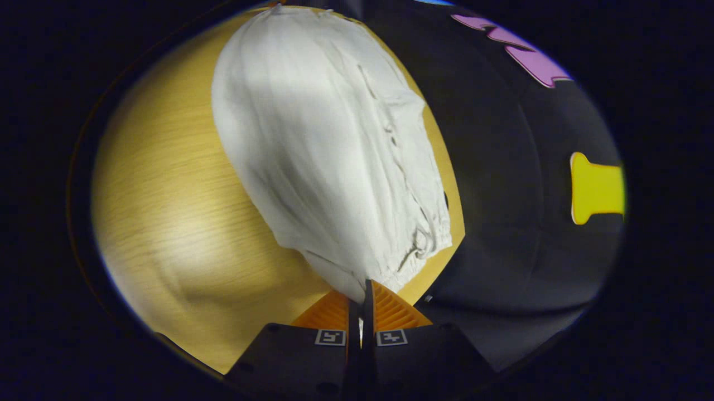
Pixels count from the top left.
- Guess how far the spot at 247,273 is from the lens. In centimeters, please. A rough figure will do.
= 10
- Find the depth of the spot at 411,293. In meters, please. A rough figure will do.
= 0.22
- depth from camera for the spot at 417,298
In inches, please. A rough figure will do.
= 9
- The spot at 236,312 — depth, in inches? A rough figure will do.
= 3
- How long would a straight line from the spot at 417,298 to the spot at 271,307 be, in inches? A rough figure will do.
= 8
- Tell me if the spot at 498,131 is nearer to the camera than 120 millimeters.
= No
